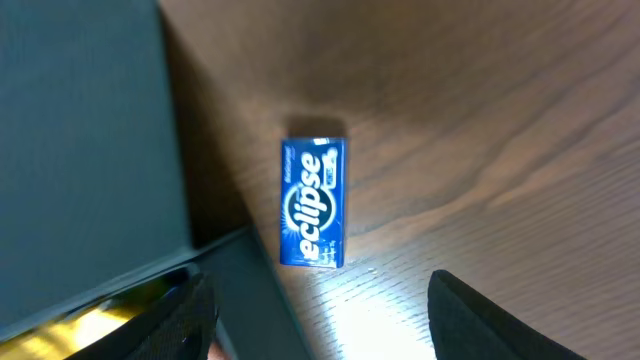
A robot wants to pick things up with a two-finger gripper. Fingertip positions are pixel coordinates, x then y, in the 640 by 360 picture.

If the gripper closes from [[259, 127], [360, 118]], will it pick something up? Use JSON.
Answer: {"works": false, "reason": "slips"}

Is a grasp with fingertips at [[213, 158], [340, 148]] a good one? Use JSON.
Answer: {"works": false, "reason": "finger_hits_object"}

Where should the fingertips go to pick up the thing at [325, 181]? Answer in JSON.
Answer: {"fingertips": [[270, 198], [363, 201]]}

